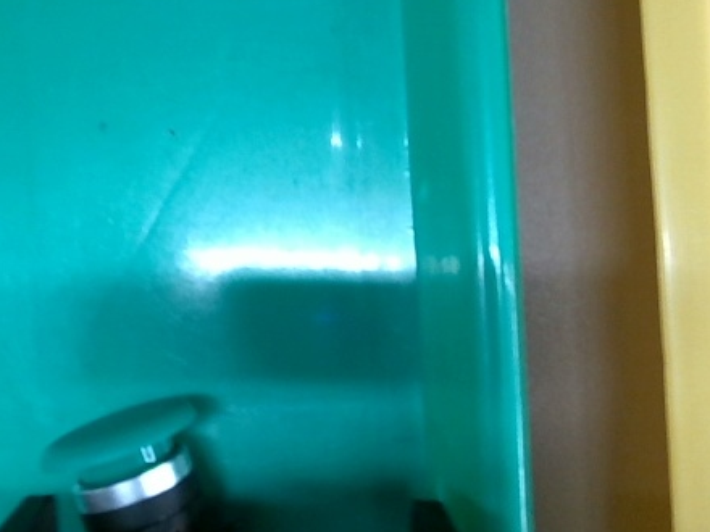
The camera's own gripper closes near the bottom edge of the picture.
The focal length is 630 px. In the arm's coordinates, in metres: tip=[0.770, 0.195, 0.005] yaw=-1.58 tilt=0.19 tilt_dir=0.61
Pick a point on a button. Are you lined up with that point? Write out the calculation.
Button: at (141, 458)
Where the gripper would land: (240, 518)
Offset right in the image: about -0.021 m
Offset up in the image: about 0.019 m
Image right, in the arm's axes = (cos(yaw), sin(yaw)) = (cos(-1.58), sin(-1.58)) = (-0.009, -1.000)
Image up, in the arm's axes = (-sin(yaw), cos(yaw)) = (1.000, -0.009)
Move = offset right * image right + offset up * image up = -0.021 * (-0.009, -1.000) + 0.019 * (1.000, -0.009) = (0.019, 0.021) m
Target = tip + move = (0.770, 0.195) + (0.019, 0.021) = (0.789, 0.216) m
Distance to move = sqrt(0.019^2 + 0.021^2) = 0.028 m
Lined up (within 0.02 m)? 0.028 >= 0.02, so no
